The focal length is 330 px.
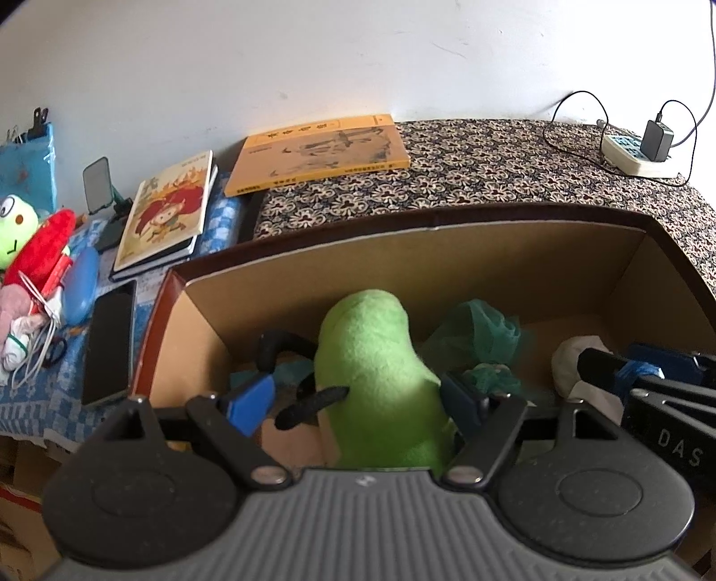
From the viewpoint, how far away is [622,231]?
17.8 cm

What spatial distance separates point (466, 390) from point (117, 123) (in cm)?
67.9

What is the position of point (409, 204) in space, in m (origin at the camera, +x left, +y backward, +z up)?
(-0.044, -0.362, 0.104)

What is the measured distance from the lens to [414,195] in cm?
37.2

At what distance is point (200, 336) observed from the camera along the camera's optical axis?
186mm

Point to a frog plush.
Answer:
(11, 228)

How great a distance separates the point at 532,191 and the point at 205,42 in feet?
1.742

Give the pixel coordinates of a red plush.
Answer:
[40, 250]

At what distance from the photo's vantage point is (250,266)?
0.581ft

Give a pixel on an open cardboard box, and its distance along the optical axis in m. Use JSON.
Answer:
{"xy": [448, 250], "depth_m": 0.190}

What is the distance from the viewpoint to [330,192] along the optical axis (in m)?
0.388

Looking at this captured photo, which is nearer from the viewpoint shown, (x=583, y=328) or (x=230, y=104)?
(x=583, y=328)

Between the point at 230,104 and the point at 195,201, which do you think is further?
the point at 230,104

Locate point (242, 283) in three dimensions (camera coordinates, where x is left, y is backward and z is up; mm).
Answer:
(73, -182, 8)

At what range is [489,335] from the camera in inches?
7.37

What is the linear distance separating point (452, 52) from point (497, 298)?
0.452m

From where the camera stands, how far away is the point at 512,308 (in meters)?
0.228

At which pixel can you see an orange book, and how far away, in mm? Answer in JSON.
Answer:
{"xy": [318, 152], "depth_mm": 439}

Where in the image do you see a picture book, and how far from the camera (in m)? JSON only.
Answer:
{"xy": [166, 219], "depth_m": 0.368}

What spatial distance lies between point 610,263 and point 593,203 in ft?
0.704

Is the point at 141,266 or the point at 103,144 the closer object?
the point at 141,266

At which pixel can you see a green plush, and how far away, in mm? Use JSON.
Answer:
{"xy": [372, 380], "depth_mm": 138}

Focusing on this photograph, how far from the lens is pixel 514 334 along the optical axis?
18.8cm
